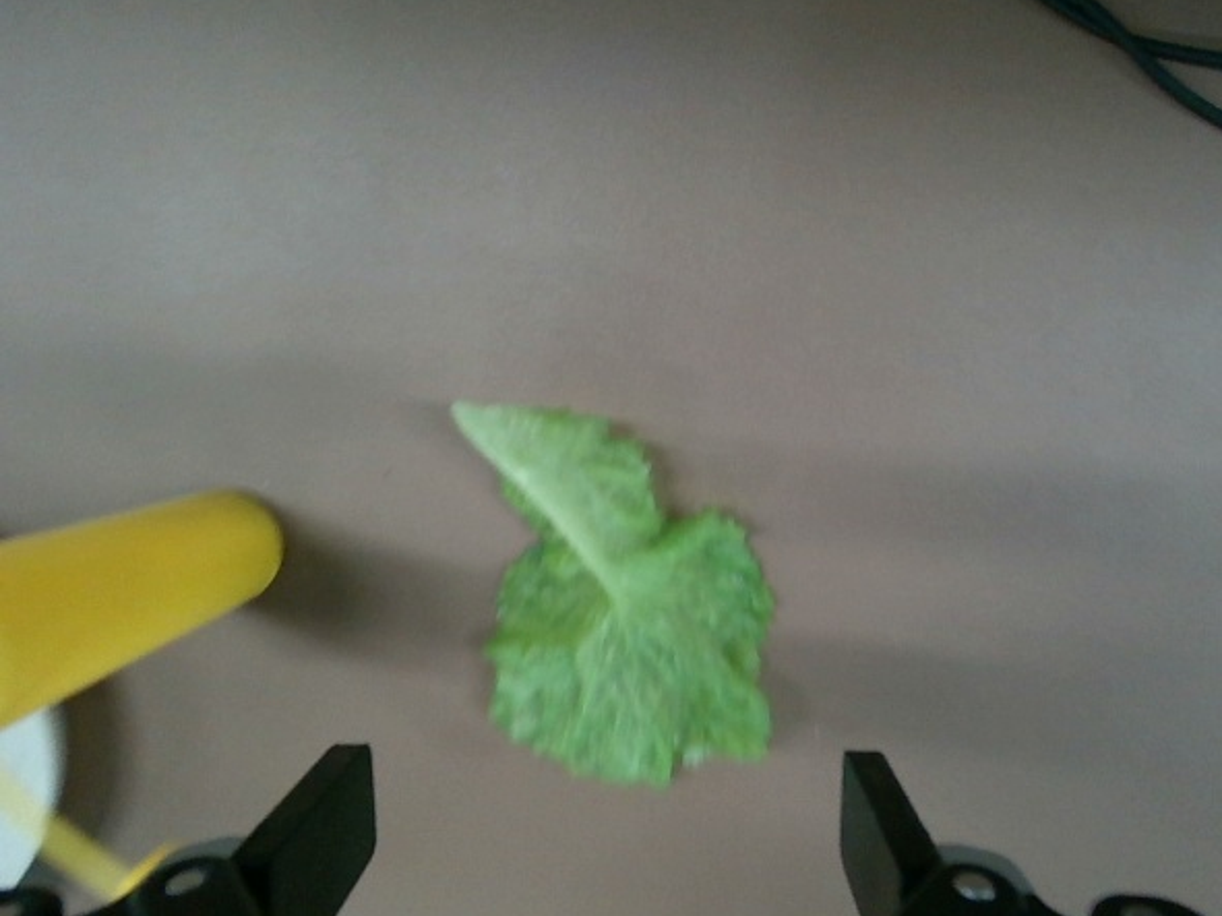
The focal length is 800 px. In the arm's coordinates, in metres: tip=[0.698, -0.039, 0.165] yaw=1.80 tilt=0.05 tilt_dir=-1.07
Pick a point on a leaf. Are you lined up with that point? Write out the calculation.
Leaf: pixel (631, 613)
Spot straight below the gripper: (651, 590)
Offset right in the picture ≈ -0.007 m
Offset up in the picture ≈ -0.009 m
Picture right, in the arm's axes = (cos(yaw), sin(yaw)) = (cos(1.80), sin(1.80)) = (-0.227, 0.974)
Picture up, in the arm's axes = (-sin(yaw), cos(yaw)) = (-0.974, -0.227)
Move = offset right × picture right + offset up × picture up = -0.007 × (-0.227, 0.974) + (-0.009) × (-0.974, -0.227) = (0.010, -0.005) m
Goal = tip + move = (0.698, -0.039) + (0.010, -0.005) = (0.708, -0.044) m
Length of the move = √(0.010² + (-0.005)²) = 0.011 m
Lined up (within 0.02 m)? 0.011 < 0.02, so yes
